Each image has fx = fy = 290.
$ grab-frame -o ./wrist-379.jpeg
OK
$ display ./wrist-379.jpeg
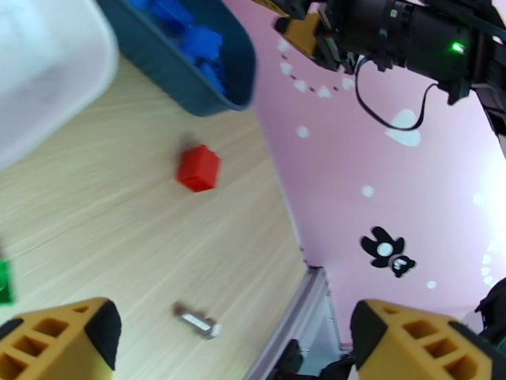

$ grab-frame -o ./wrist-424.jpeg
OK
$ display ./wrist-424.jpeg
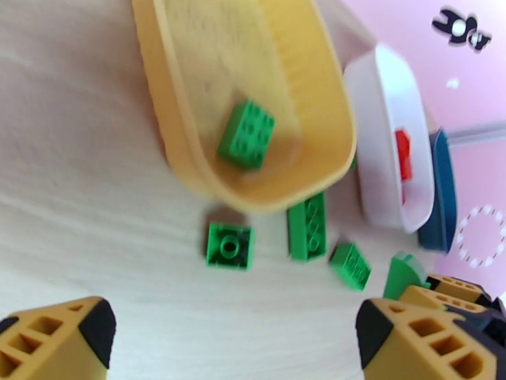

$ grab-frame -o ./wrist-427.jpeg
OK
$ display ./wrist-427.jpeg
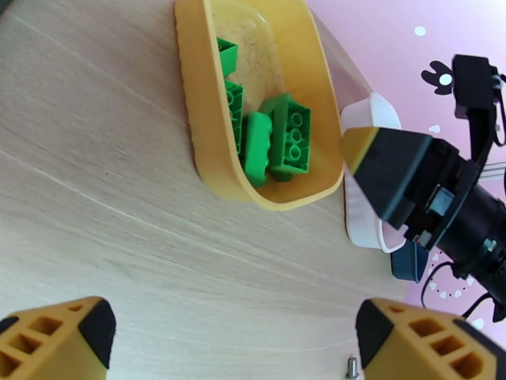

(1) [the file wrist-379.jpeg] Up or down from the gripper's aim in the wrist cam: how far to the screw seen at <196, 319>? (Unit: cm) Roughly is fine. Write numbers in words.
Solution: down seventeen centimetres
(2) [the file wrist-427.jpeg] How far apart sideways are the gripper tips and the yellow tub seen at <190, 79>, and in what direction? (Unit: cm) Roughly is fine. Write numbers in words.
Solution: left four centimetres
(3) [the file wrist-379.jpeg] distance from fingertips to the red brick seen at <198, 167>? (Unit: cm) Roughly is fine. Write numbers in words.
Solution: twenty-two centimetres
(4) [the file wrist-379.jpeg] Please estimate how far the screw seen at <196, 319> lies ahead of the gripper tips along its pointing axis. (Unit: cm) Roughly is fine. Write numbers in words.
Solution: eleven centimetres
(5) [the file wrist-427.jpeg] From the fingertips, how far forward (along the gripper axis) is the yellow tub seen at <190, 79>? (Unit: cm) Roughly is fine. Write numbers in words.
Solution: eighteen centimetres
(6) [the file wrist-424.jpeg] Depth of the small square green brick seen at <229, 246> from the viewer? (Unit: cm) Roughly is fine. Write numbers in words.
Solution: twenty-one centimetres
